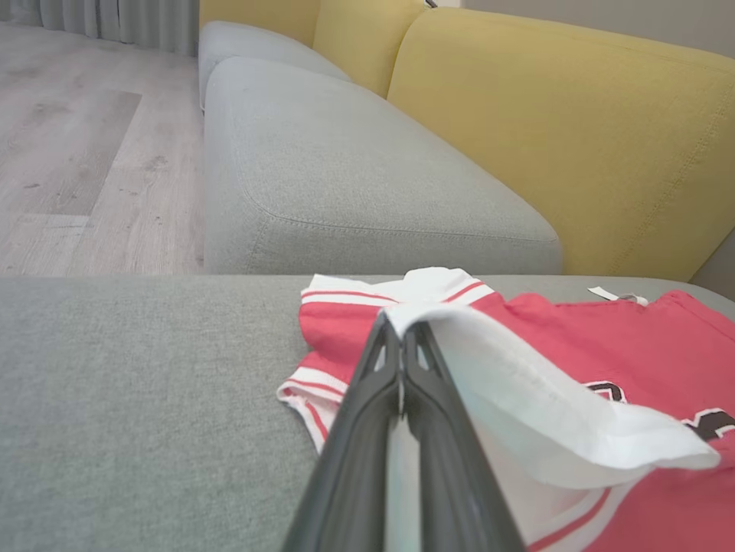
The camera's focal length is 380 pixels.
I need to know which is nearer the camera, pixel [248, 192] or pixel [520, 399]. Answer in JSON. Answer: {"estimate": "pixel [520, 399]"}
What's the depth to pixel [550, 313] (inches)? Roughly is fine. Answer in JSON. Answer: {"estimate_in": 11}
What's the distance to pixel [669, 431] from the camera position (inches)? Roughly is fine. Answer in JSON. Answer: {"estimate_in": 4}
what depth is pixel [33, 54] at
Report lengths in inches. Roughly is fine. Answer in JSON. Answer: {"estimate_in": 76}
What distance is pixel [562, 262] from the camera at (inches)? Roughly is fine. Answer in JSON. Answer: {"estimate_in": 27}
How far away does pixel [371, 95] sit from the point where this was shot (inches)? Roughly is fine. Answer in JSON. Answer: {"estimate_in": 47}
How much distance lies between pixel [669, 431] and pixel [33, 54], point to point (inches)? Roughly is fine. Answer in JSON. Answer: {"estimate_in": 110}
